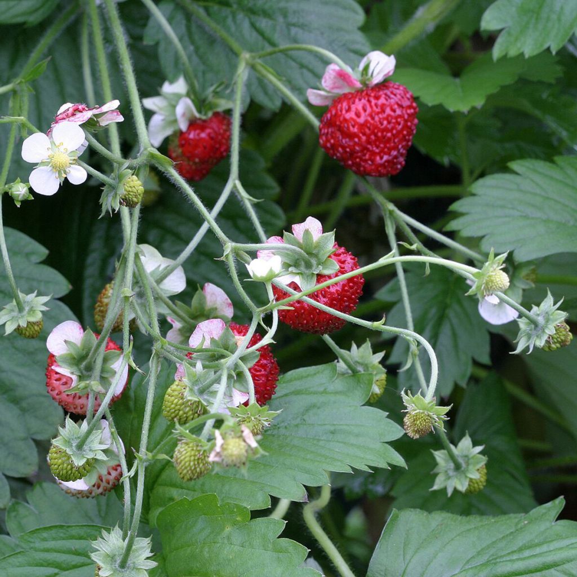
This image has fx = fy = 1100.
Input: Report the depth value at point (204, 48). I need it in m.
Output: 0.231 meters.
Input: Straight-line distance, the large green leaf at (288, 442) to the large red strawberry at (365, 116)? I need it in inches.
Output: 2.4 inches.
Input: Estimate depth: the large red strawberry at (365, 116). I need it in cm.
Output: 19.8 centimeters.
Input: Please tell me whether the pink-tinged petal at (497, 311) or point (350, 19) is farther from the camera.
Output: Point (350, 19).
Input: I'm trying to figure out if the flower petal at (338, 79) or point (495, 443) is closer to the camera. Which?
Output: The flower petal at (338, 79).
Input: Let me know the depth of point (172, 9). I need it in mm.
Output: 233 millimeters.
